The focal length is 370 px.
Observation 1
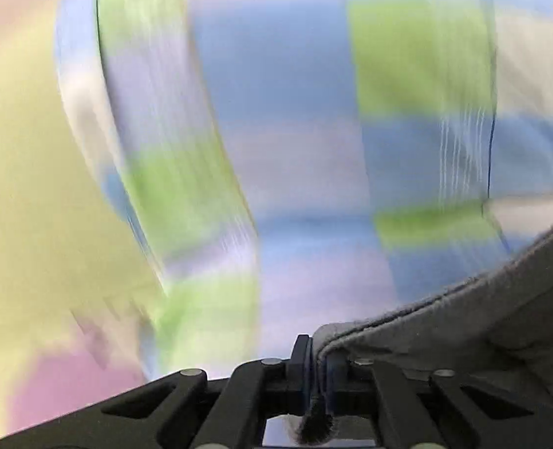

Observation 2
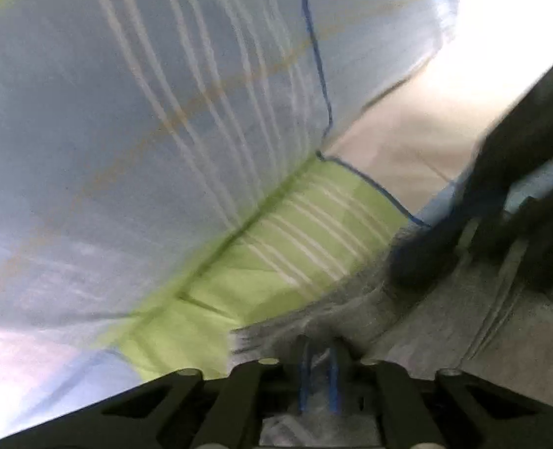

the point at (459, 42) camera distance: 256 mm
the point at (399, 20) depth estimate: 193 mm
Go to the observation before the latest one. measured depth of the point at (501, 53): 333 mm
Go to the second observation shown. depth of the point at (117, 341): 176 mm
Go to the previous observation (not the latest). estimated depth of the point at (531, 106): 365 mm
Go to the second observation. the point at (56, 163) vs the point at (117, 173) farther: The point at (117, 173)
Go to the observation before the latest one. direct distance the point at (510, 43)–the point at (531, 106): 90 mm
